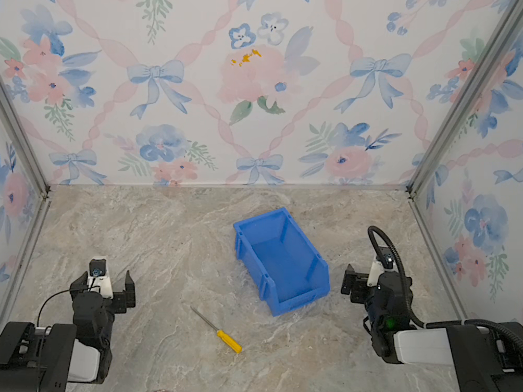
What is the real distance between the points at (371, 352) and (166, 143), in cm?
76.9
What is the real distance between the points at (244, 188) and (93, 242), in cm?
48.7
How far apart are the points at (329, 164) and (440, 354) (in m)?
0.73
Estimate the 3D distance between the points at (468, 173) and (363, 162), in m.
0.27
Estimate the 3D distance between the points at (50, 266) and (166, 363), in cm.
42.3
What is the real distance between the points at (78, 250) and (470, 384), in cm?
91.5
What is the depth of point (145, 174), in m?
1.23
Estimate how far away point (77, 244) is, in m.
1.09
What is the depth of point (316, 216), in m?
1.16
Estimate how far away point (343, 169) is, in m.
1.21
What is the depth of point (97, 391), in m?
0.84
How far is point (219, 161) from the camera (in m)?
1.19
